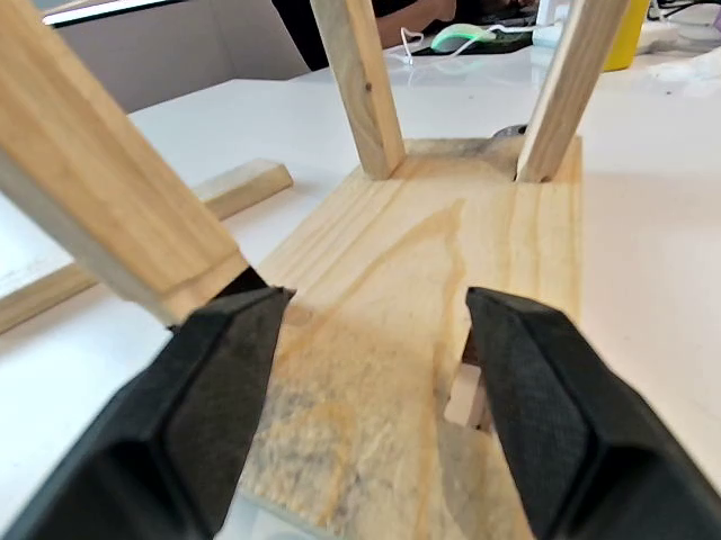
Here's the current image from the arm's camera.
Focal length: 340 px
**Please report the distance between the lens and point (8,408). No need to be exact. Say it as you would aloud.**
One hundred fifty-two millimetres.

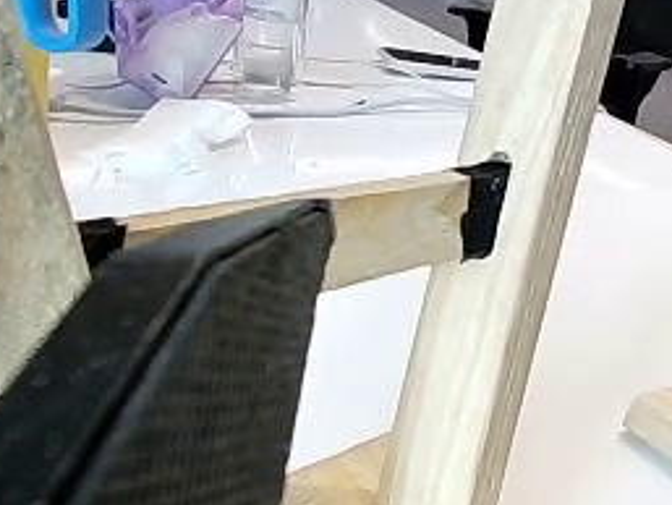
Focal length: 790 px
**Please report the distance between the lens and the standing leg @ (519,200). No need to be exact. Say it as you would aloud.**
Two hundred twenty-two millimetres.

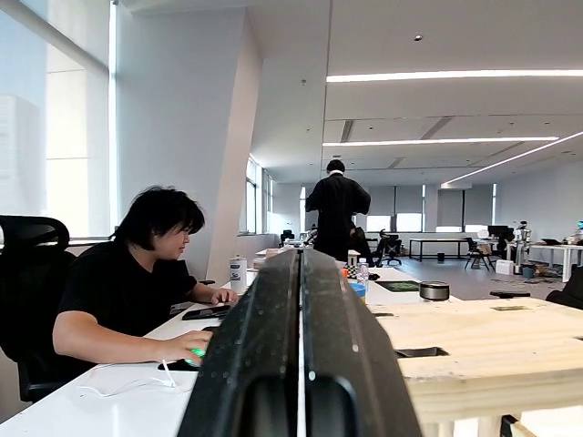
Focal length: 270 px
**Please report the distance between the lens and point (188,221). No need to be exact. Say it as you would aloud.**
One thousand five millimetres.

